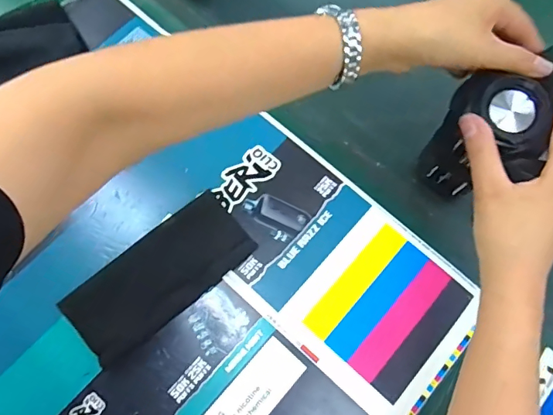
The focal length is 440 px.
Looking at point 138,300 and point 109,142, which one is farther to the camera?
point 138,300

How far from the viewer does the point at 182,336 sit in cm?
40.0

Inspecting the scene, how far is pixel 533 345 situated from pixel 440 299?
0.111 meters

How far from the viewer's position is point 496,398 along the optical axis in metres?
0.287

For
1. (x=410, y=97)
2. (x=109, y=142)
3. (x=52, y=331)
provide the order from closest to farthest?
(x=109, y=142), (x=52, y=331), (x=410, y=97)

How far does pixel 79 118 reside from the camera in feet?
0.784

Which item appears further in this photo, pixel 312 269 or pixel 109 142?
pixel 312 269

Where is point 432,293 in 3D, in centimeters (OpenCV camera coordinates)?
(14.7, 8.1, 41.0)

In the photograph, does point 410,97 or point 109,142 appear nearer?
point 109,142

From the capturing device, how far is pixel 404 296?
411 millimetres

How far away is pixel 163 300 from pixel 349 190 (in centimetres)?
20.9

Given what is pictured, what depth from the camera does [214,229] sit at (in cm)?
43.3

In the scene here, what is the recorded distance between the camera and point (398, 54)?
0.314 m

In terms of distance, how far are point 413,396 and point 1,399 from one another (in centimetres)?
35.4

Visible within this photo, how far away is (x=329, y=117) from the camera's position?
488 mm

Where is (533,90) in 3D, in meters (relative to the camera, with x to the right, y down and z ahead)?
(0.194, -0.089, 0.330)

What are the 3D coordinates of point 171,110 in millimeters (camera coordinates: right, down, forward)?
(-64, -59, 274)

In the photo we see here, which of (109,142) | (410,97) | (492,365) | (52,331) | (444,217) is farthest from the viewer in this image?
(410,97)

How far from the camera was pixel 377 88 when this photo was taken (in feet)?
1.650

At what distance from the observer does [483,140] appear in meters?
0.319

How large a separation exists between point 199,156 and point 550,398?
1.301 ft

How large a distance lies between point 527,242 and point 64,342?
1.267 ft

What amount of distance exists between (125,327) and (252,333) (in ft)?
0.374
